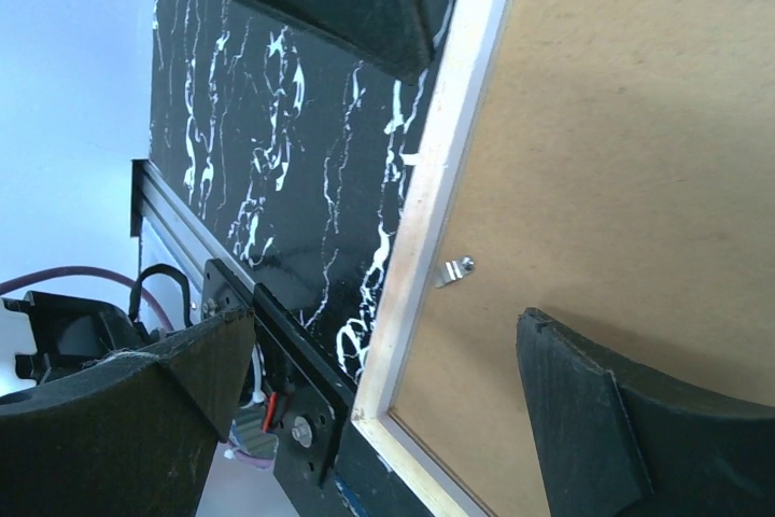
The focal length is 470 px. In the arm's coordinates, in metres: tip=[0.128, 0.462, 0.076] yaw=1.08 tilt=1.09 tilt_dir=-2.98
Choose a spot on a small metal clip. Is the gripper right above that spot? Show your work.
Small metal clip: at (453, 269)
Where the gripper would land: (475, 301)
Error right in the picture ≈ -0.009 m
Error up in the picture ≈ 0.012 m
Picture right, in the arm's axes = (cos(yaw), sin(yaw)) = (cos(1.08), sin(1.08)) = (0.471, 0.882)
Picture up, in the arm's axes = (-sin(yaw), cos(yaw)) = (-0.882, 0.471)
Move = error right · picture right + error up · picture up = -0.009 · (0.471, 0.882) + 0.012 · (-0.882, 0.471) = (-0.015, -0.002) m
New position = tip + move = (0.128, 0.462) + (-0.015, -0.002) = (0.113, 0.460) m
Distance to move = √((-0.015)² + (-0.002)²) = 0.015 m
Lined up (within 0.02 m)? 0.015 < 0.02, so yes
